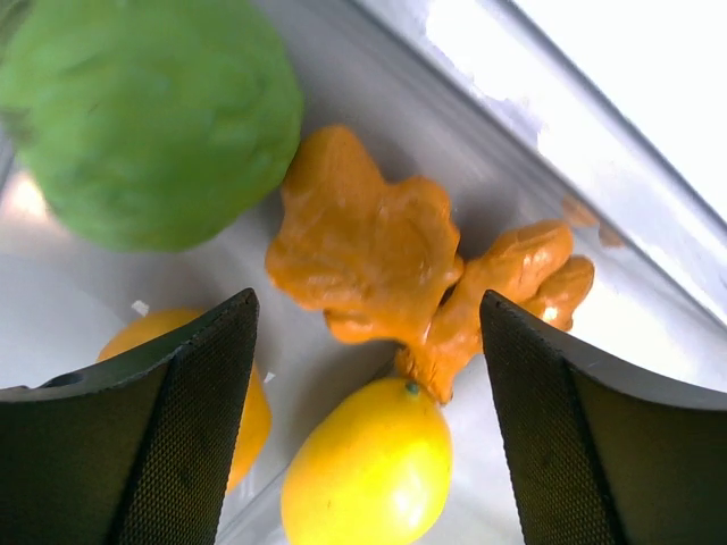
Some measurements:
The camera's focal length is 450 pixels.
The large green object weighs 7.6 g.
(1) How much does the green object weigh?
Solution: 7.6 g
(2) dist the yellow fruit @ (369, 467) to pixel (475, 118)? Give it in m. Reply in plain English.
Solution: From the yellow fruit @ (369, 467) to pixel (475, 118) it is 0.143 meters.
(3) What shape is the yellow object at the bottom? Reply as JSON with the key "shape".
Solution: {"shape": "oval"}
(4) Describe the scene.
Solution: Two dark gripper fingers reach in from the bottom of the view over several shiny, plastic-looking objects on a pale grey surface. There are lumpy orange-brown pieces in the middle, a large green rounded object at the upper left, and yellow and orange-yellow rounded objects below. A pale, straight edge runs diagonally across the upper right.
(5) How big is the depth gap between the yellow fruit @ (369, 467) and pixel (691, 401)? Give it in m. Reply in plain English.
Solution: Along the depth axis, the yellow fruit @ (369, 467) lies beyond pixel (691, 401) by 0.116 meters.
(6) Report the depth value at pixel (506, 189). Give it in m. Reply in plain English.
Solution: The camera is separated from pixel (506, 189) by 0.178 meters.
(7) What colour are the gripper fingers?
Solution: The gripper fingers are black.
